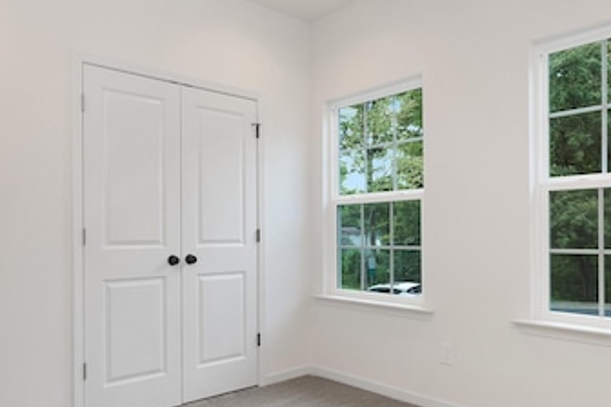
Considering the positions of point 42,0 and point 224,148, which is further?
point 224,148

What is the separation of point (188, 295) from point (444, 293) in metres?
1.70

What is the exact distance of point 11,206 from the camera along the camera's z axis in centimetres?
274

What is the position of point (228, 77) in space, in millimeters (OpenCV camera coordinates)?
(-566, -906, 3765)

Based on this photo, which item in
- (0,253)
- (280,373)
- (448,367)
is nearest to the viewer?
(0,253)

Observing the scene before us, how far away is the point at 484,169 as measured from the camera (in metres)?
3.15

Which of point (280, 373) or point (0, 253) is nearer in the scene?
point (0, 253)

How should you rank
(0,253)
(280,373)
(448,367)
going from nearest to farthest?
(0,253) → (448,367) → (280,373)

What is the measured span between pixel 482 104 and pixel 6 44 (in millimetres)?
2726

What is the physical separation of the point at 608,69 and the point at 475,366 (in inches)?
71.2

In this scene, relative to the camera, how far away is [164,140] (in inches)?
133

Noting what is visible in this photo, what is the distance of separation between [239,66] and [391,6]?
1.17 meters

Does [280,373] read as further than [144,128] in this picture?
Yes

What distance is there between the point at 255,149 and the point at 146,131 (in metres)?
0.88

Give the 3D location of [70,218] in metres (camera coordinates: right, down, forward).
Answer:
(-1.37, 0.09, 2.93)

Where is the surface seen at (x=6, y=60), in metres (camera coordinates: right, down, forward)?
(-1.62, -0.76, 2.78)

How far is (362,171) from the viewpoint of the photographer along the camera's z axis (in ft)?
13.3

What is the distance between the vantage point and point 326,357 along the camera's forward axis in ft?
13.3

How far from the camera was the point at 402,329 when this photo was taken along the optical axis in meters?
3.53

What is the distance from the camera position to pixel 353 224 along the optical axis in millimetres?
4084

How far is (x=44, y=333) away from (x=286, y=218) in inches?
76.1

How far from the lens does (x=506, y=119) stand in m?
3.06

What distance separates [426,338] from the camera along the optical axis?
338 cm
